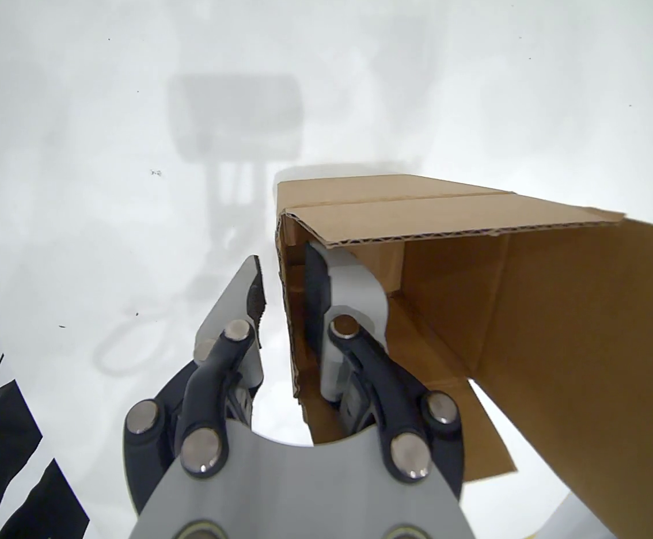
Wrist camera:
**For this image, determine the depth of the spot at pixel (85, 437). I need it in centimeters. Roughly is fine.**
around 22 centimeters

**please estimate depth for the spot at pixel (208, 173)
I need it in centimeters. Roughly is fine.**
around 16 centimeters

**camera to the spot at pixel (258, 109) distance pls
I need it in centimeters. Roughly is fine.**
around 15 centimeters

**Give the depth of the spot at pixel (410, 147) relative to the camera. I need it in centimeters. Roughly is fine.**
around 17 centimeters

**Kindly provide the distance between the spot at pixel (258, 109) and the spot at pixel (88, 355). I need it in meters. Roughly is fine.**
around 0.21 meters

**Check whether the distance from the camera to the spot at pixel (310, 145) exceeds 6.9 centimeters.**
yep

